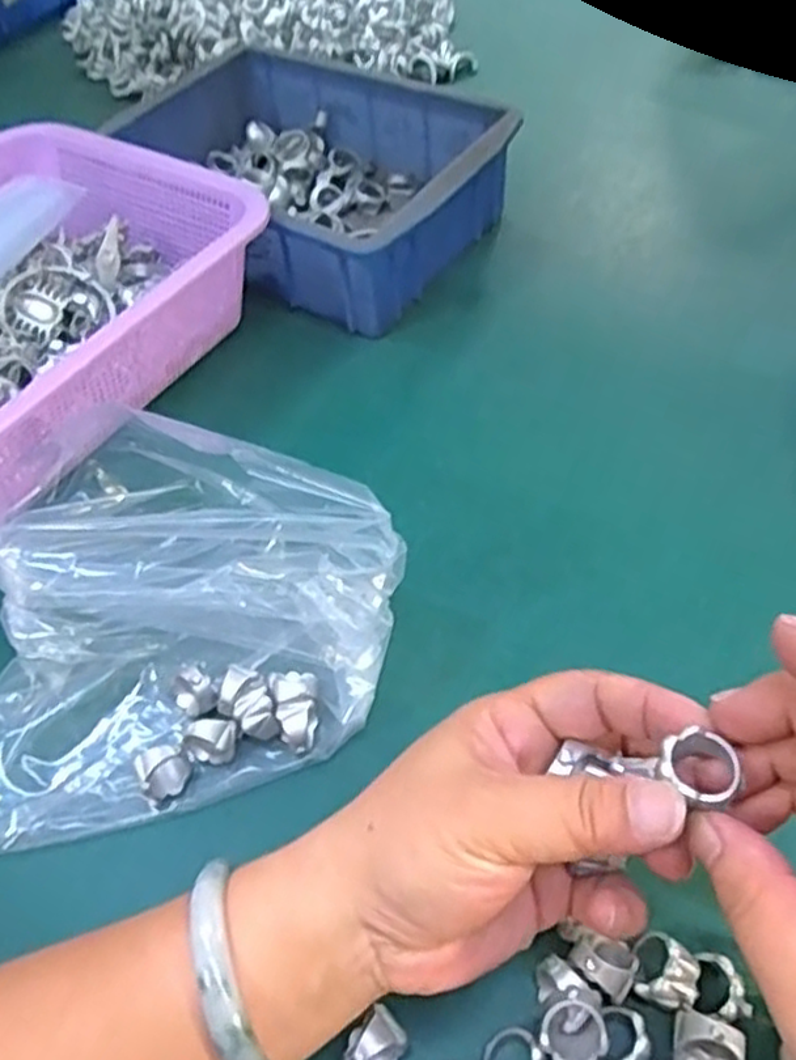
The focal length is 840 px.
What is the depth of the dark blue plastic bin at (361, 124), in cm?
56.5
